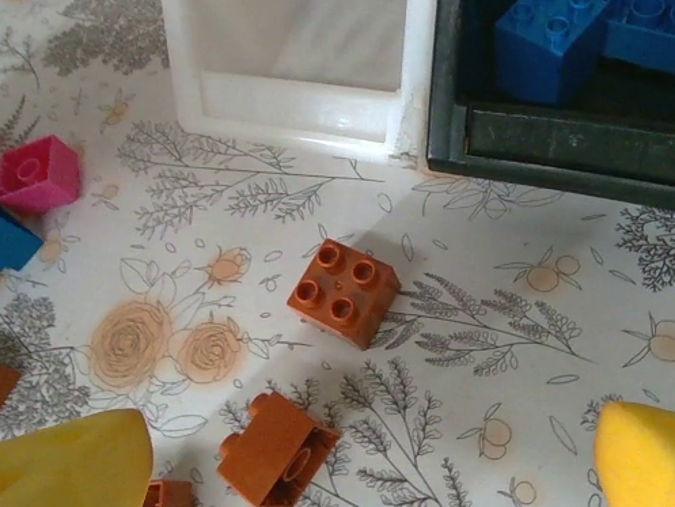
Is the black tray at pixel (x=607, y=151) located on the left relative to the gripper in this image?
no
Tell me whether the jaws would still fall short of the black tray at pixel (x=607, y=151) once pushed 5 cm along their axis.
yes
